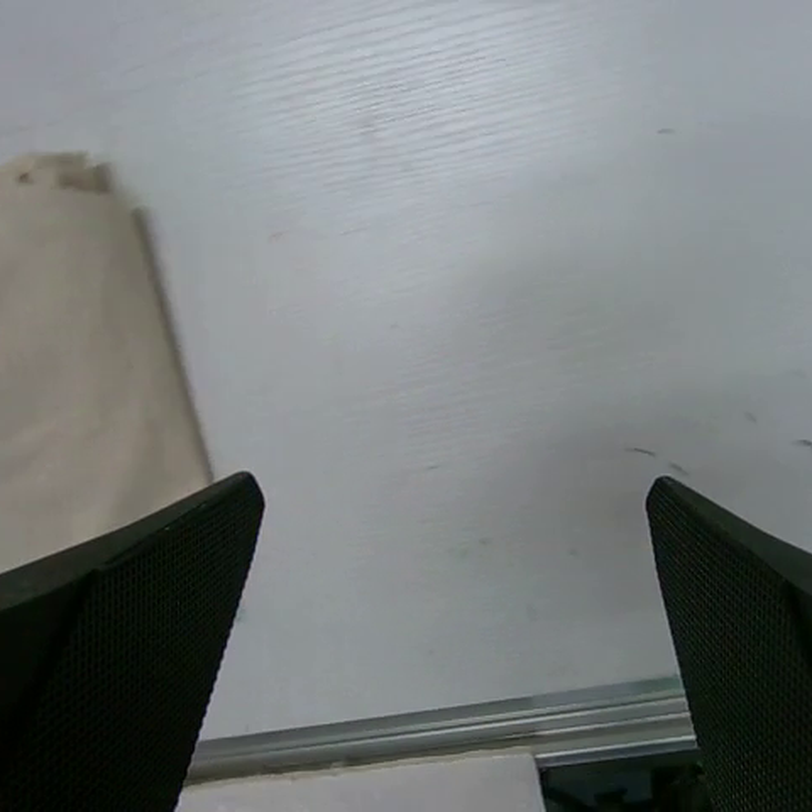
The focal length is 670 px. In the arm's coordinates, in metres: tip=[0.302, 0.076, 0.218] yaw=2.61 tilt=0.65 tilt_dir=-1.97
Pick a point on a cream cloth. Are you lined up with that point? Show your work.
Cream cloth: at (66, 427)
Where the gripper would land, going straight down: (509, 354)
Offset right in the image ~ -0.231 m
Offset up in the image ~ -0.039 m
Image right, in the arm's axes = (cos(yaw), sin(yaw)) = (cos(2.61), sin(2.61)) = (-0.862, 0.507)
Image up, in the arm's axes = (-sin(yaw), cos(yaw)) = (-0.507, -0.862)
Move = offset right * image right + offset up * image up = -0.231 * (-0.862, 0.507) + (-0.039) * (-0.507, -0.862) = (0.219, -0.083) m
New position = tip + move = (0.302, 0.076) + (0.219, -0.083) = (0.521, -0.007) m
Distance to move = sqrt(0.219**2 + (-0.083)**2) = 0.234 m
Lined up (within 0.02 m)? 0.234 >= 0.02, so no
